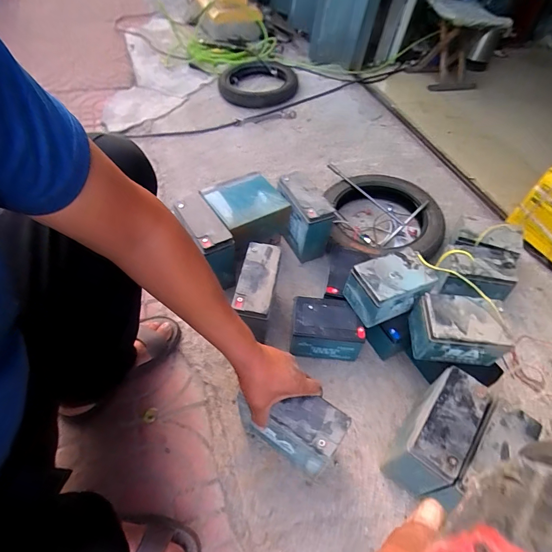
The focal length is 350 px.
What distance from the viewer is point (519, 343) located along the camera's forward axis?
0.83 metres

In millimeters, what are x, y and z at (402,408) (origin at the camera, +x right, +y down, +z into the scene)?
(263, 277, 732)

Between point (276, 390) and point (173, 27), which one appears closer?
point (276, 390)

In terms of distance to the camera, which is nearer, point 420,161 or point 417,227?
point 417,227

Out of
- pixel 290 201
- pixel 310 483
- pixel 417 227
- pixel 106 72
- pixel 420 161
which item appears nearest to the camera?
pixel 310 483

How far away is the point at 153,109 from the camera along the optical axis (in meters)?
1.45

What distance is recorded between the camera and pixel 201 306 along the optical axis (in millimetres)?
442

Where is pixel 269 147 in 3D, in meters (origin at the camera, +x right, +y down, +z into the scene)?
(-0.023, -0.470, 1.282)

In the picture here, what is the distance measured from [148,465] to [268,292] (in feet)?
1.34

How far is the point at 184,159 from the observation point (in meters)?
1.20

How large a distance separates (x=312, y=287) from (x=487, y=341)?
1.322 feet

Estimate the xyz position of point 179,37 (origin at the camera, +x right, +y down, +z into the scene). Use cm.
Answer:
(-47.5, -117.4, 172.3)

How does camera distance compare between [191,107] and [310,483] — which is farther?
[191,107]

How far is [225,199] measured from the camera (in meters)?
0.86

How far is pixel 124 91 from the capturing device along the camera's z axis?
1.47 meters

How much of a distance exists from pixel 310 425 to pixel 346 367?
27.2 centimetres

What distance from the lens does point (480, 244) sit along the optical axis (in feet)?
2.92

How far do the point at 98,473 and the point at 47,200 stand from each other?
60.4cm

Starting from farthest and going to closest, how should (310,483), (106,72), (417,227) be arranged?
(106,72)
(417,227)
(310,483)

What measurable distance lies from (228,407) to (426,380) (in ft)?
1.43

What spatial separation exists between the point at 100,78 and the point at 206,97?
0.53 m

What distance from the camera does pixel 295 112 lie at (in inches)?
52.77

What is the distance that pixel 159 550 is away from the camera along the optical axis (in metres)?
0.56
